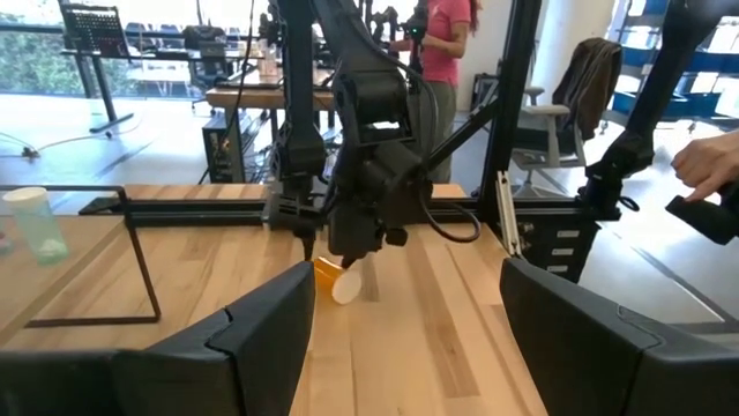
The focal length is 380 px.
Input: What is the separation between the fingertips and the white cap located at <27, 197>?
Output: around 33.8cm
